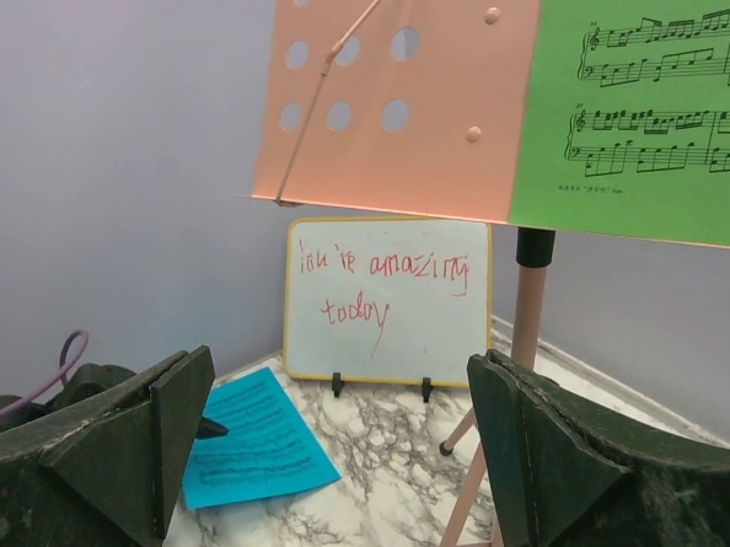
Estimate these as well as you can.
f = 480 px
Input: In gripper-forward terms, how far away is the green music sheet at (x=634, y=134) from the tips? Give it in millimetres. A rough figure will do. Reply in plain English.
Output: The gripper's remaining advance to be level with the green music sheet is 126 mm.
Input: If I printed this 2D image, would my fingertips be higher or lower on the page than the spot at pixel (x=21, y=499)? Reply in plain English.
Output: In the 2D image, the fingertips appear higher than the spot at pixel (x=21, y=499).
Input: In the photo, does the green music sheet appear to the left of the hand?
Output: Nope.
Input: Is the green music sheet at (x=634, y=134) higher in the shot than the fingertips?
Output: Yep.
